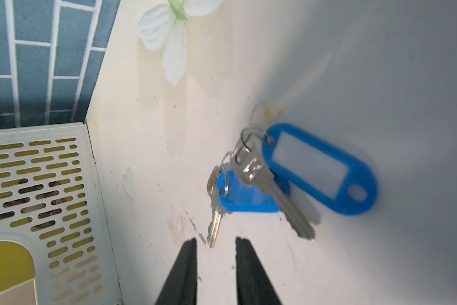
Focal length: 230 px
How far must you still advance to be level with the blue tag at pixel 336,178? 0.011 meters
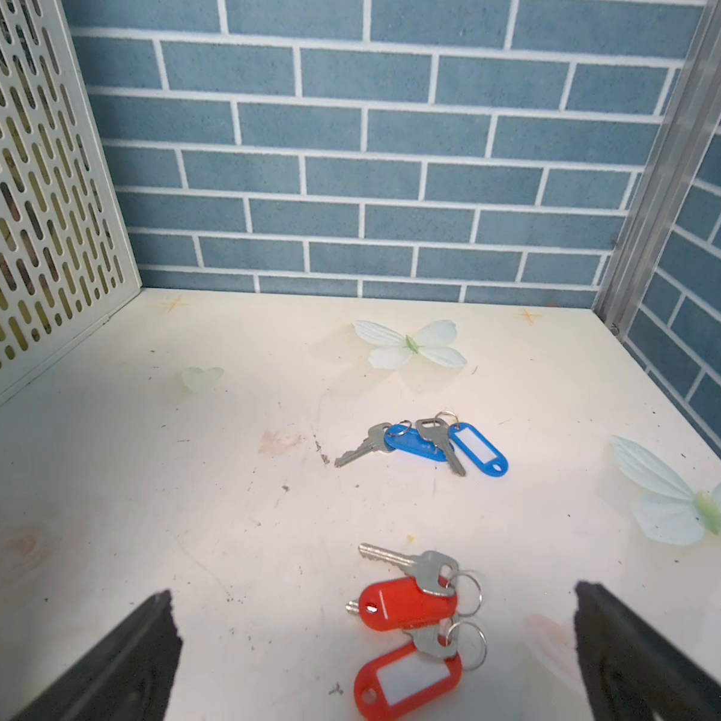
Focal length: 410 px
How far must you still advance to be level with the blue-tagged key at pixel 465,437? 0.184 meters
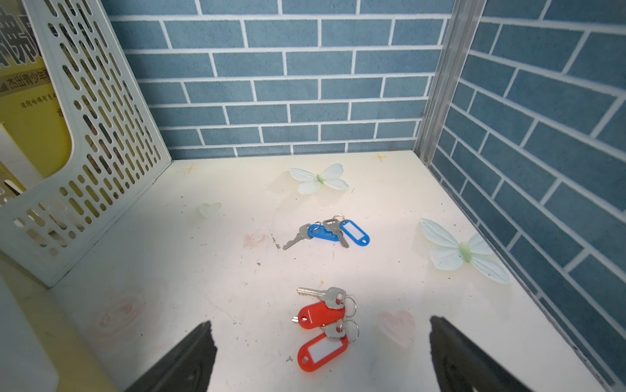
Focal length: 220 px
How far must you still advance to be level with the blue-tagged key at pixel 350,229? 0.204 meters
